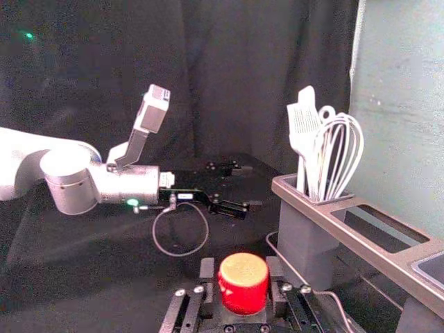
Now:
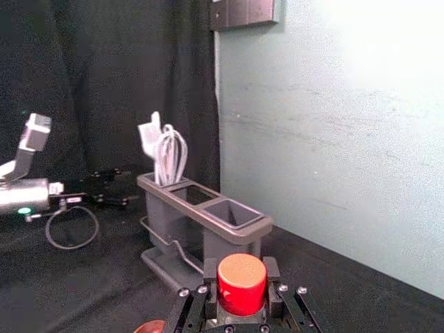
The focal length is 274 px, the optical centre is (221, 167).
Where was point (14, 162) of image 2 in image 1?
[126, 145]
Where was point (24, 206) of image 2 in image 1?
[133, 197]
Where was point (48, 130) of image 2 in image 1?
[166, 107]
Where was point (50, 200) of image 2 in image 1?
[160, 193]
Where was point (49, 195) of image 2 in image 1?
[159, 188]
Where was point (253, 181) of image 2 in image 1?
[390, 189]
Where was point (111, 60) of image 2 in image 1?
[230, 34]
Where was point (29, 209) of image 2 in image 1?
[137, 201]
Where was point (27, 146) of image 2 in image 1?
[141, 126]
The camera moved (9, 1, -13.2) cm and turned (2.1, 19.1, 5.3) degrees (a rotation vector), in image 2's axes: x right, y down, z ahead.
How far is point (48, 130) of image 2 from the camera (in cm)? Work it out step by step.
In image 1: (166, 107)
Lens distortion: small
Corrected for the turn = (166, 107) rotated by (-2.1, -19.1, -5.3) degrees = (55, 121)
Parallax in y = 121 - 130 = -9 px, too small to triangulate
Depth ≈ 39.5 cm
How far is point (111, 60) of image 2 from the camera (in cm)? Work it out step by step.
In image 1: (230, 34)
Lens distortion: small
Corrected for the turn = (230, 34) rotated by (-2.1, -19.1, -5.3) degrees = (124, 44)
Parallax in y = 44 - 60 = -16 px
Pixels from centre = 44 - 167 = -123 px
Depth = (focal length · move down - pixels from centre · move ahead) / parallax = (274 · 1 - (-123) · (-13.2)) / (-16) = (274 - 1623.6) / (-16) = -1349.6 / (-16) = 84.3 cm
